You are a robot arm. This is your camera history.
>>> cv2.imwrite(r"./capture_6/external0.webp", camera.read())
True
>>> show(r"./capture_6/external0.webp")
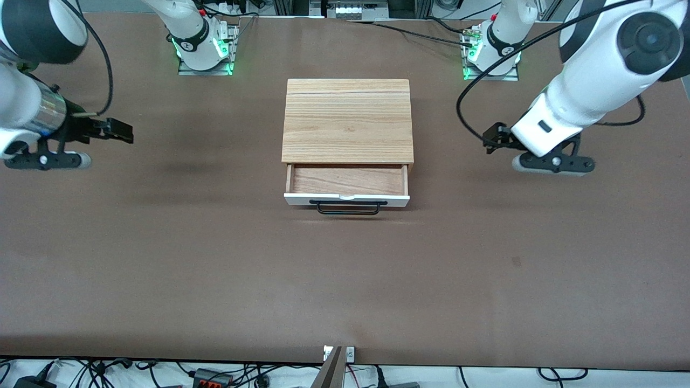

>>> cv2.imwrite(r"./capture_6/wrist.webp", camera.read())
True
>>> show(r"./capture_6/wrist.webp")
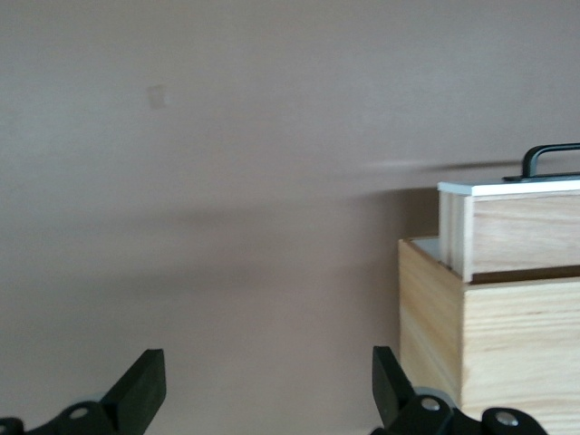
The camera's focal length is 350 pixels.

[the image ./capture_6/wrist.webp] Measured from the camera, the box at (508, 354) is 342 millimeters away.
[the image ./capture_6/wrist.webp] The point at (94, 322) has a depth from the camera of 535 millimeters.
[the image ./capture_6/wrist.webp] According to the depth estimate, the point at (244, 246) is 517 millimeters from the camera.
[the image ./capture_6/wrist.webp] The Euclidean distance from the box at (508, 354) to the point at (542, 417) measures 83 millimeters.
